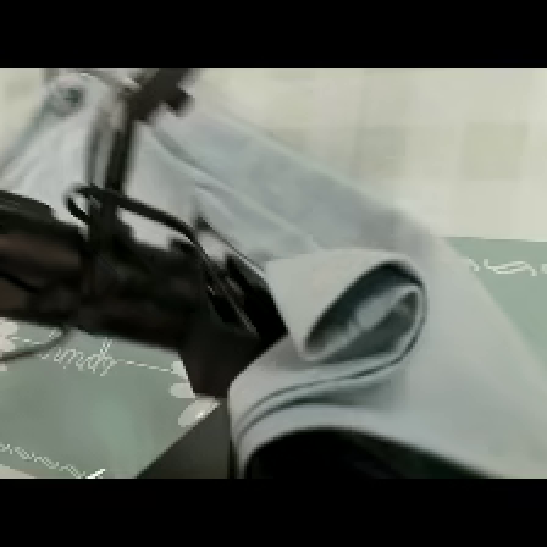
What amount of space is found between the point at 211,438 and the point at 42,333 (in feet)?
1.512

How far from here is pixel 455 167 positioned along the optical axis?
38.8 centimetres

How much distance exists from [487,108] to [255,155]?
0.570 ft

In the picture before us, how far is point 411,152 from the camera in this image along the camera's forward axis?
402 millimetres

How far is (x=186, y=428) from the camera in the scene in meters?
0.490

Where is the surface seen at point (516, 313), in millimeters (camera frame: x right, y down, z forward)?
(184, 7, 370)

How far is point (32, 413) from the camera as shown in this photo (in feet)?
1.890

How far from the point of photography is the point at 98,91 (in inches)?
21.32

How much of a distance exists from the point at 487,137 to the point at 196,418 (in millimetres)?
313

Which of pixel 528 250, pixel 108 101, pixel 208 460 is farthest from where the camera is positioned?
pixel 108 101

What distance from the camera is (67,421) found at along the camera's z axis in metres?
0.555

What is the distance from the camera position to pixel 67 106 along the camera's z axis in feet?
1.837

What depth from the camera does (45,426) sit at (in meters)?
0.568

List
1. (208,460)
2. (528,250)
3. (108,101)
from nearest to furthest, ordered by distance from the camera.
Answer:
(208,460), (528,250), (108,101)

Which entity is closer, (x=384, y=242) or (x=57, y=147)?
(x=384, y=242)

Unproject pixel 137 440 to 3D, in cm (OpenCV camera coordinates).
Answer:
(-9.1, 12.6, 51.4)

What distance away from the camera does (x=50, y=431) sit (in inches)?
22.22

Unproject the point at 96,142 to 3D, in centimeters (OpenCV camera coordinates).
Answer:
(-13.7, -15.6, 54.2)

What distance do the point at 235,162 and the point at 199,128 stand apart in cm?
4.9

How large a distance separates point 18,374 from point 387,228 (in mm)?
405

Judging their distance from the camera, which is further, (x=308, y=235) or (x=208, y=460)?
(x=308, y=235)

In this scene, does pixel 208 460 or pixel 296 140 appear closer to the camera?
pixel 208 460
